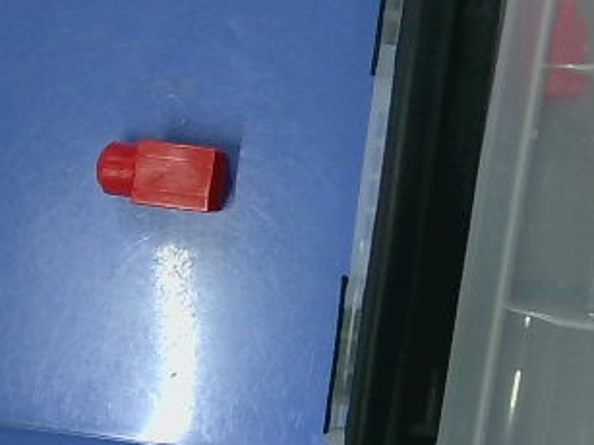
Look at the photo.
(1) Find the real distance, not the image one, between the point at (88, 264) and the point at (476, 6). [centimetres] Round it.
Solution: Approximately 26 cm.
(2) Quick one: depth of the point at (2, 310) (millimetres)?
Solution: 479 mm from the camera.
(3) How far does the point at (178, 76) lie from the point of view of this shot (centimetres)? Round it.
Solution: 47 cm, roughly.
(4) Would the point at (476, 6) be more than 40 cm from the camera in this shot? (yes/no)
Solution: no
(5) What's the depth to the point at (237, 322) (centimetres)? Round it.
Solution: It's 47 cm away.
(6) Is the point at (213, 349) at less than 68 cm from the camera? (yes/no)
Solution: yes
